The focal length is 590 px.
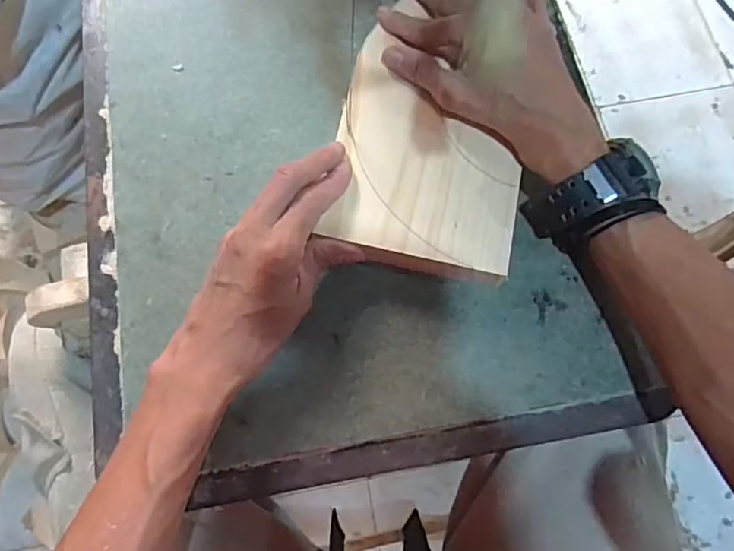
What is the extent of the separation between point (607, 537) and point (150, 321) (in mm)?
326

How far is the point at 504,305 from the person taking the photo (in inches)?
15.24

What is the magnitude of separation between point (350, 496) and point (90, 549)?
29.04 inches

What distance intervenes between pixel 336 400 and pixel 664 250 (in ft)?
0.68

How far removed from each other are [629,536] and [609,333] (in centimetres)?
13.2

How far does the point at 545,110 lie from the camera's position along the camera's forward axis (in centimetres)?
35.5

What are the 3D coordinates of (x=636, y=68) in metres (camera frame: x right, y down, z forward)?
(0.567, -0.438, 1.246)

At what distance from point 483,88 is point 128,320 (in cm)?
26.4

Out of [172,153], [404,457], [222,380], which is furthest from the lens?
[172,153]

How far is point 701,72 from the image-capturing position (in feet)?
4.07

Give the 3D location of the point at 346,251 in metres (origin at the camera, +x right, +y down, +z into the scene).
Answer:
(-0.013, -0.015, 0.364)

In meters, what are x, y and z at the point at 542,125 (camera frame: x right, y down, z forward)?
(0.104, -0.090, 0.352)

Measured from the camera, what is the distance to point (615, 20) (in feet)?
4.20

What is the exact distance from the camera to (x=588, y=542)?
409 millimetres

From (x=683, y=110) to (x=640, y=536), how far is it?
1.07 m

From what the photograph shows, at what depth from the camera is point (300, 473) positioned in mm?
358

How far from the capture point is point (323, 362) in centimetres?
37.0

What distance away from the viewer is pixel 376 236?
364 millimetres

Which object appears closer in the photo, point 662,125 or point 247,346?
point 247,346

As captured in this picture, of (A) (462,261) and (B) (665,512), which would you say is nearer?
(A) (462,261)

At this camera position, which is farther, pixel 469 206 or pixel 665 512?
pixel 665 512

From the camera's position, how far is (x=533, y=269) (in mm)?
395

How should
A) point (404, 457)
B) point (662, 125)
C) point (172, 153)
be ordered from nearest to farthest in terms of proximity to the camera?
1. point (404, 457)
2. point (172, 153)
3. point (662, 125)
